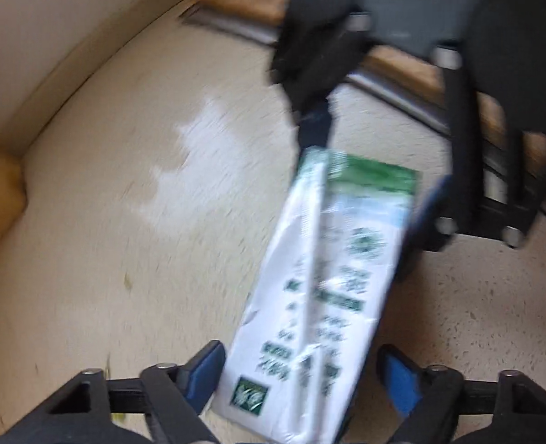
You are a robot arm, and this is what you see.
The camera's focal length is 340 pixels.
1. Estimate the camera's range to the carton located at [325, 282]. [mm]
121
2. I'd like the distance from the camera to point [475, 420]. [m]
0.129
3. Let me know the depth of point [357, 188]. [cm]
13.1
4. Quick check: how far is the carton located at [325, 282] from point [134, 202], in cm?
17.3
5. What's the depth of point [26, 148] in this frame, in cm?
32.7
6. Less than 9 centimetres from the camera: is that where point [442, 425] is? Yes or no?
Yes
